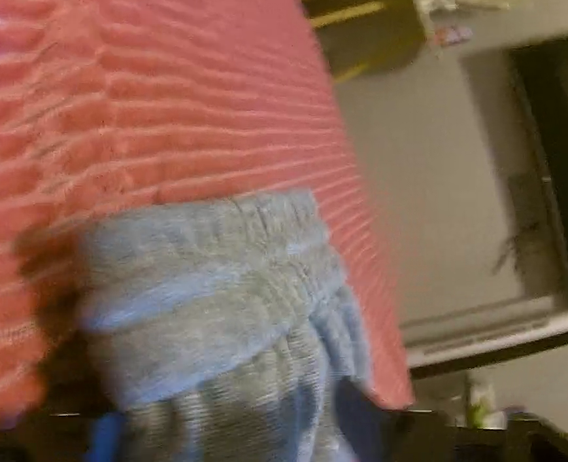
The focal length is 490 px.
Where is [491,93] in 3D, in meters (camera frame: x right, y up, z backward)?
(0.790, 0.528, -1.685)

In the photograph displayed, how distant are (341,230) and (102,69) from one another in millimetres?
293

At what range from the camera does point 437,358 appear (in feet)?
5.164

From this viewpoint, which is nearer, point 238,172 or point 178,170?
point 178,170

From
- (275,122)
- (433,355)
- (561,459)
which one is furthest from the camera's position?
(433,355)

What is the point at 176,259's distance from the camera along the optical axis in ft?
0.457

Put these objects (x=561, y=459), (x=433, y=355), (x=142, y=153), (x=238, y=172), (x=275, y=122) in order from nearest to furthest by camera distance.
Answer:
(x=561, y=459), (x=142, y=153), (x=238, y=172), (x=275, y=122), (x=433, y=355)

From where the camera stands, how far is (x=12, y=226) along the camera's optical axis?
4.73 inches

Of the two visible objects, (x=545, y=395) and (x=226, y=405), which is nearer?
(x=226, y=405)

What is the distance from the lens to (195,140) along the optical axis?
23.0 cm

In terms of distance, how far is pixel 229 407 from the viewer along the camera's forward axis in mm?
126

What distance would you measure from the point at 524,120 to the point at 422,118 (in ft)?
1.315

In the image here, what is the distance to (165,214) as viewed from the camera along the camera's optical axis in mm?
143

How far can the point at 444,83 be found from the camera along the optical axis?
1.737 m

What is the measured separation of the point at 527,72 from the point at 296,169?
1.562 m

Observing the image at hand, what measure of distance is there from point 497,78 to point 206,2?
1689 millimetres

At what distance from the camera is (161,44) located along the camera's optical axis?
0.716 ft

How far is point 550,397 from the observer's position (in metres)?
1.617

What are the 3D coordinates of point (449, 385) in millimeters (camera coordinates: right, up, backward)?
(598, -537, -1611)

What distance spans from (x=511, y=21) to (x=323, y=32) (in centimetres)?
74.1

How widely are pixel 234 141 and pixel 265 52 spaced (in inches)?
5.36

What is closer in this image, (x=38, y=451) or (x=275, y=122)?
(x=38, y=451)

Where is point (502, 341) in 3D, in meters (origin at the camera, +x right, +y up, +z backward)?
(0.741, -0.355, -1.493)
